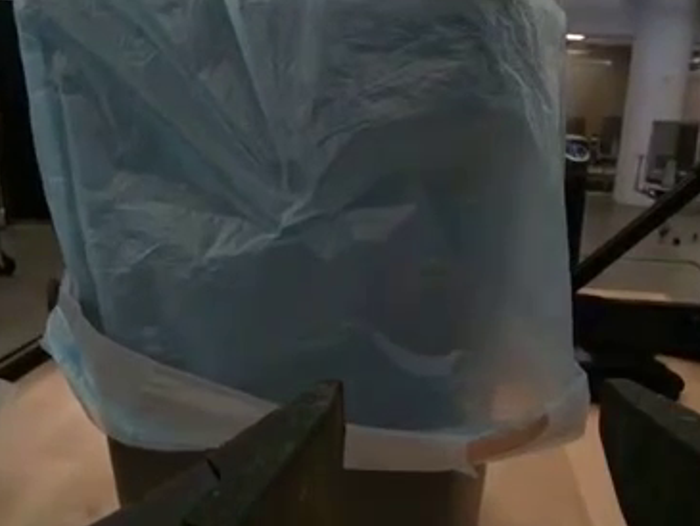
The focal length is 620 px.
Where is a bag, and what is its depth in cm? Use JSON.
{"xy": [294, 98], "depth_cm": 20.8}
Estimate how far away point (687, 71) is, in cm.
477.3
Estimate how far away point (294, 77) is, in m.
0.21
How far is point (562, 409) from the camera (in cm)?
26.0
